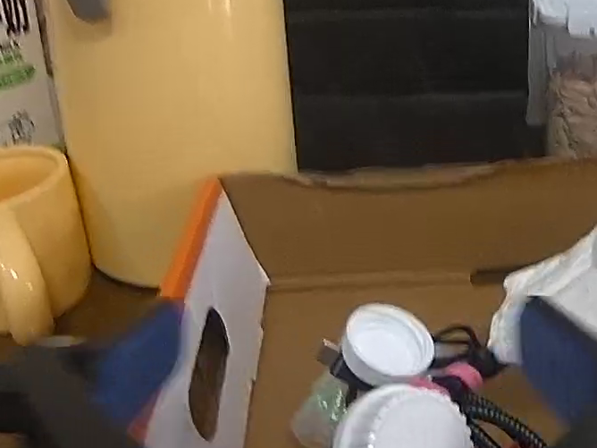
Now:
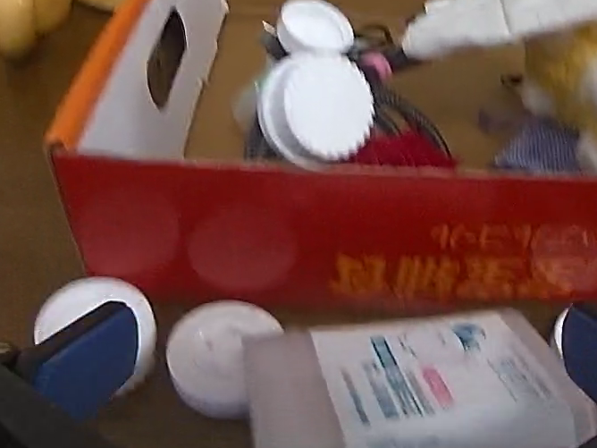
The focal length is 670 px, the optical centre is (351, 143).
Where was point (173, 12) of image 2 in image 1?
[211, 312]
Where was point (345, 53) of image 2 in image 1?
[428, 373]
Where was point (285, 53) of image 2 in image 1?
[355, 376]
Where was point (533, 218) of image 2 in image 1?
out of view
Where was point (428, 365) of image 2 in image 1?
out of view
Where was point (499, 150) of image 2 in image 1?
out of view
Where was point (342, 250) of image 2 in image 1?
out of view
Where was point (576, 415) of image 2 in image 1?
out of view
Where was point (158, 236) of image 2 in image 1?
out of view
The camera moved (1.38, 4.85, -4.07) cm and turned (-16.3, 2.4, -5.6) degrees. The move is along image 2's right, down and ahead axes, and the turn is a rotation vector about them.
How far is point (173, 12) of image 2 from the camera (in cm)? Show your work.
Match in image 1: (211, 312)
Lens distortion: too large to triangulate
Estimated depth ≈ 31.1 cm
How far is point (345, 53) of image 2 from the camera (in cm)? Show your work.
Match in image 1: (428, 373)
Lens distortion: too large to triangulate
Estimated depth ≈ 26.2 cm
